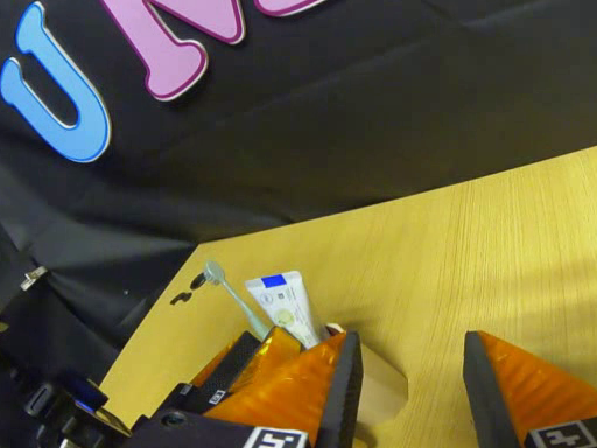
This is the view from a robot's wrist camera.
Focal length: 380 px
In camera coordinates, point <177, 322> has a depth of 71.6 cm.
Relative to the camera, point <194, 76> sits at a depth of 43.7 cm.
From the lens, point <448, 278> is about 37.7 cm away.
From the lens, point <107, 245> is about 96.2 cm away.
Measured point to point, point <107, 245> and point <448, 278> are 91.4 cm apart.
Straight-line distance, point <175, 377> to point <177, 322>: 16.5 cm.
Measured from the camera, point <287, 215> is 67.0 cm away.
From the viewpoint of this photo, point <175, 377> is 56.8 cm away.
